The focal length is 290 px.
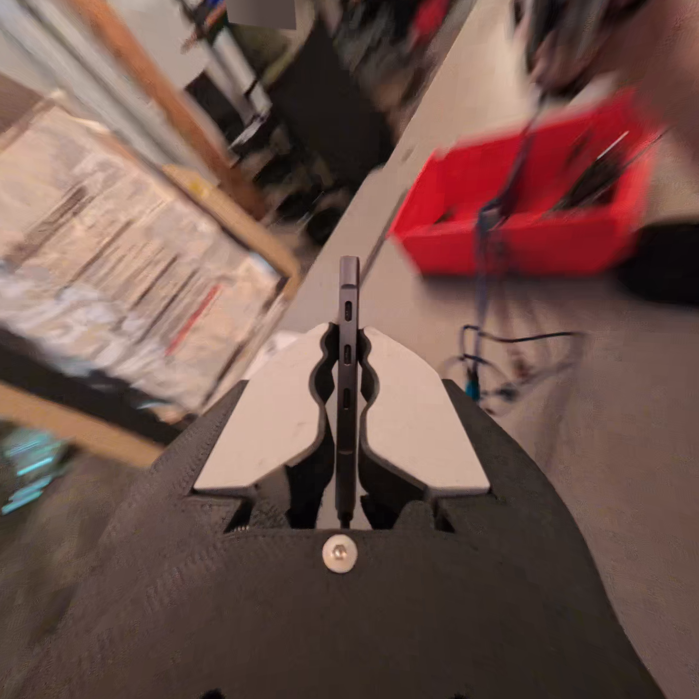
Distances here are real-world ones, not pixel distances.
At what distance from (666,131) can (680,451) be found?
28.6cm

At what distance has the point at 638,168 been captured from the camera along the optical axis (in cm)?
35.6

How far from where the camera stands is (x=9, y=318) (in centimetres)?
28.4

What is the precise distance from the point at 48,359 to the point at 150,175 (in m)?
0.240

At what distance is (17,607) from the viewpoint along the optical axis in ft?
5.262

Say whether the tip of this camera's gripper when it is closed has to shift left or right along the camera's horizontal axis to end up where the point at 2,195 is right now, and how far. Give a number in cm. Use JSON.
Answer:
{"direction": "left", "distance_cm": 33.5}

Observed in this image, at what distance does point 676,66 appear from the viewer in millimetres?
229

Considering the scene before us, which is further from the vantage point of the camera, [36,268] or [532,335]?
[532,335]

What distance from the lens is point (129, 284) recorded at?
0.343m

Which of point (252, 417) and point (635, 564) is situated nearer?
point (252, 417)

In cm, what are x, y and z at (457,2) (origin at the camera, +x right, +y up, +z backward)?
(130.6, 421.6, -356.2)

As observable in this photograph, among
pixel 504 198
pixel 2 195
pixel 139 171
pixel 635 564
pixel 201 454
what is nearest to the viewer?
pixel 201 454

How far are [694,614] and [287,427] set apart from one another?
1.157 ft

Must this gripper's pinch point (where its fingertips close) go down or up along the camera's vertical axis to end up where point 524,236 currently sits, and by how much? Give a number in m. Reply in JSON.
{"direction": "up", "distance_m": 0.132}

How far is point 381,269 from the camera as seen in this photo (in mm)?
592

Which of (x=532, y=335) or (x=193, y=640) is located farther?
(x=532, y=335)

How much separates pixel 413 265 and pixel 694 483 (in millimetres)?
444

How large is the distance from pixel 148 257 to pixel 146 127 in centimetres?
473.2

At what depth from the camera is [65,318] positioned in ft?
1.012

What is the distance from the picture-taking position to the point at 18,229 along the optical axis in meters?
0.289

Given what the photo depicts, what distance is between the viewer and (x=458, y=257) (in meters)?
0.449

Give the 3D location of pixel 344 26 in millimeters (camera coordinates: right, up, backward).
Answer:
(-65, 3974, -3607)

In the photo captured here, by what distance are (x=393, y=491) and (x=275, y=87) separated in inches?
42.30

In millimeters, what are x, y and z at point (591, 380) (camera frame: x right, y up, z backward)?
(269, -34, -326)

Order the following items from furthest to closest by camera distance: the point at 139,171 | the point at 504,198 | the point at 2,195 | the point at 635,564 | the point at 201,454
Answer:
the point at 504,198, the point at 139,171, the point at 2,195, the point at 635,564, the point at 201,454

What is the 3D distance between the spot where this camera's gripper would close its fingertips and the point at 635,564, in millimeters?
318

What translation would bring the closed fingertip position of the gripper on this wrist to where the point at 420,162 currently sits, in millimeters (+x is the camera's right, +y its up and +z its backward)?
(182, 466, -602)
